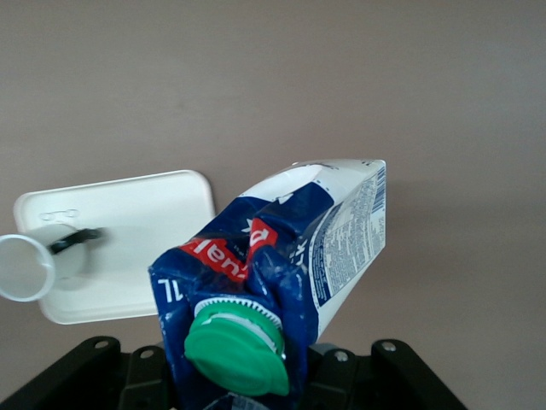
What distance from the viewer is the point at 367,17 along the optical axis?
1.473 feet

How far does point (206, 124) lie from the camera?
0.485 meters

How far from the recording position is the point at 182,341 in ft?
0.336

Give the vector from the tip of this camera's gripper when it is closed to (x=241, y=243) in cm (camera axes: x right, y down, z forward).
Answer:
(-0.1, -4.7, -4.8)

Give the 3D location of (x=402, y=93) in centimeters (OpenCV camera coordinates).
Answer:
(17.9, -15.9, 46.3)

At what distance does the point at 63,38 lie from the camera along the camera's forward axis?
475mm

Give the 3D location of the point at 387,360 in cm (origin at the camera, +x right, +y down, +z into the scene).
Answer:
(3.7, 5.1, 10.9)

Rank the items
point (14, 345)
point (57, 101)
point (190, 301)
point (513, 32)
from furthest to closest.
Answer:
point (14, 345), point (57, 101), point (513, 32), point (190, 301)

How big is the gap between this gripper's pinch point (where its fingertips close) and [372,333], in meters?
0.423

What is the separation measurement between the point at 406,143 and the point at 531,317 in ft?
1.102

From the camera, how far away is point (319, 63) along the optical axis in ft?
1.516

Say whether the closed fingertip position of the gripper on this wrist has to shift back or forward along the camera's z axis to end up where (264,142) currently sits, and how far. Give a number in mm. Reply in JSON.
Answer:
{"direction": "forward", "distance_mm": 321}

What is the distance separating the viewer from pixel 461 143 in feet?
1.540

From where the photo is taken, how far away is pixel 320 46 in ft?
1.504

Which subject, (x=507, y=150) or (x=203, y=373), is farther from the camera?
(x=507, y=150)

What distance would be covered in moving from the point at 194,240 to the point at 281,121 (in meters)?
0.392

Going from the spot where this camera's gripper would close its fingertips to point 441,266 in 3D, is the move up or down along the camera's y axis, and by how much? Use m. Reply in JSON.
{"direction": "down", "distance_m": 0.031}

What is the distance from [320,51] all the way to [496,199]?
334mm

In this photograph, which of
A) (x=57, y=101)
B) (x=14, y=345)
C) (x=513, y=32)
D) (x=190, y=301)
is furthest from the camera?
(x=14, y=345)

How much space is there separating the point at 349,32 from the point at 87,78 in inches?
15.13

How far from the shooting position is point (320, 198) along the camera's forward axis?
0.464 feet

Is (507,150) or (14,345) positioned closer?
(507,150)

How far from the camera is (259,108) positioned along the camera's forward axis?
1.565 ft

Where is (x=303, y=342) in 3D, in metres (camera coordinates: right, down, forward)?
(0.009, 0.041, 0.100)

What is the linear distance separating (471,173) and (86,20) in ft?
1.959

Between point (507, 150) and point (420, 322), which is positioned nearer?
point (507, 150)

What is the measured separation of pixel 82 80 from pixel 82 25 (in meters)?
0.076
